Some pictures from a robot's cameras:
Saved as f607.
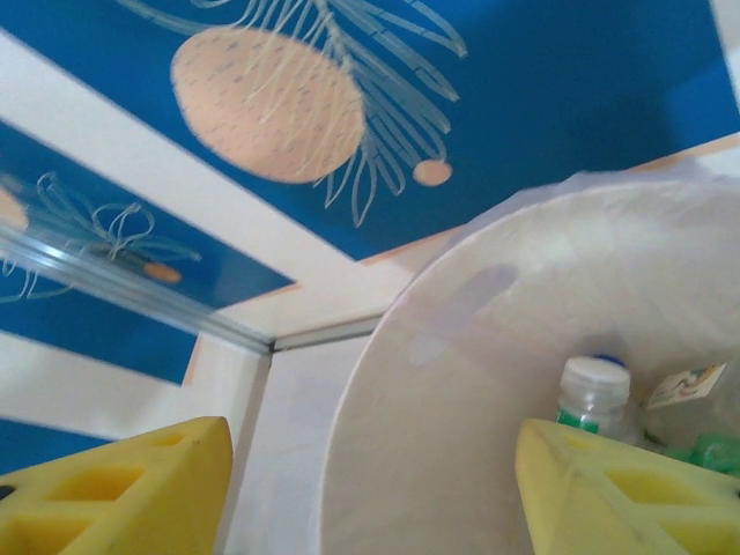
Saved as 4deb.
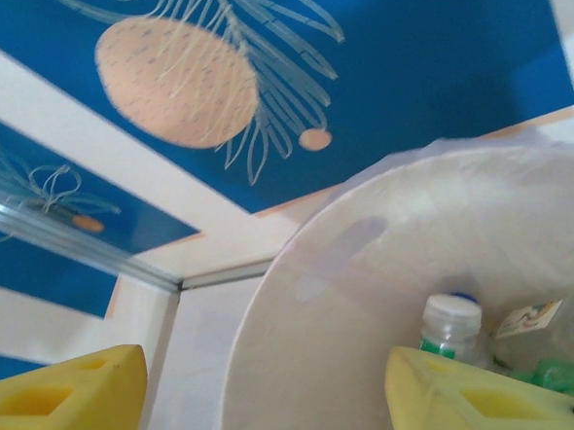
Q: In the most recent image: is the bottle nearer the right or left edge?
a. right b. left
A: a
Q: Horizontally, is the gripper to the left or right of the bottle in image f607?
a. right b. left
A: b
